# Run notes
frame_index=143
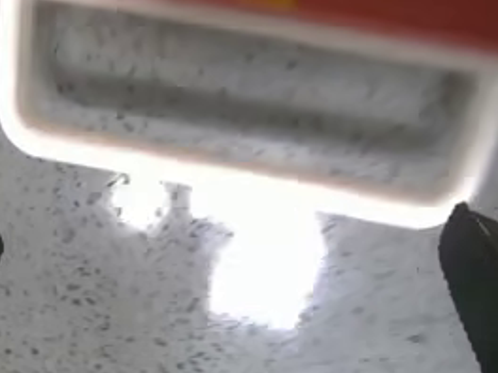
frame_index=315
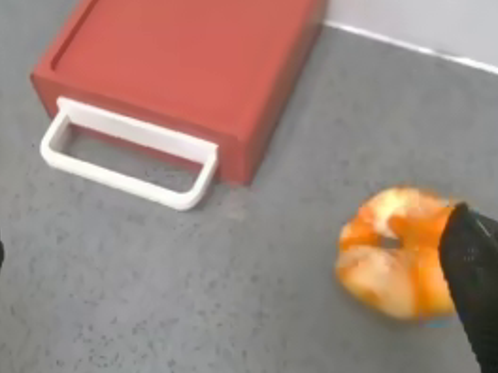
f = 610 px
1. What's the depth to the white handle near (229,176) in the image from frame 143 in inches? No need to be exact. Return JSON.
{"value_in": 8}
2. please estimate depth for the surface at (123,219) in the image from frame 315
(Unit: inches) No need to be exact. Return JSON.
{"value_in": 21}
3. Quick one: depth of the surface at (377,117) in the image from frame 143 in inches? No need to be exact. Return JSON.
{"value_in": 9}
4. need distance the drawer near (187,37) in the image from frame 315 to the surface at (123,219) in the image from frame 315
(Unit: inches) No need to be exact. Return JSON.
{"value_in": 7}
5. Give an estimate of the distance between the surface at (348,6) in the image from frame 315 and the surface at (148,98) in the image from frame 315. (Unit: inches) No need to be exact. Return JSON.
{"value_in": 9}
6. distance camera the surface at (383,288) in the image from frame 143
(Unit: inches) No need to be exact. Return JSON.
{"value_in": 10}
